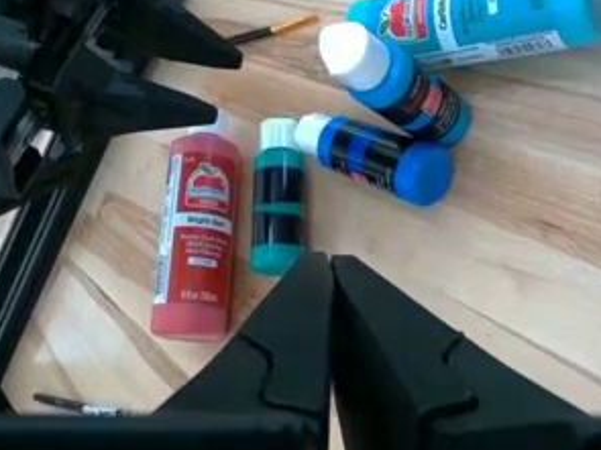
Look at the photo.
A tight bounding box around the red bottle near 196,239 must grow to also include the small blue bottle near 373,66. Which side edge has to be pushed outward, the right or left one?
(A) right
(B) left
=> (A)
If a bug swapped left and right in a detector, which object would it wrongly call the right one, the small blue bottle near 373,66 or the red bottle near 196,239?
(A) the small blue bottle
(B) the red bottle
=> (B)
